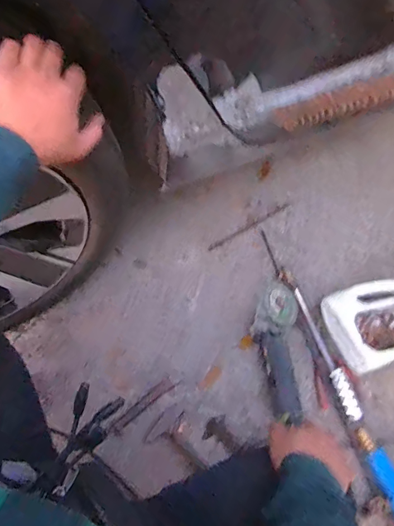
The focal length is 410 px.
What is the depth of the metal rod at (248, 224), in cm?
107.4
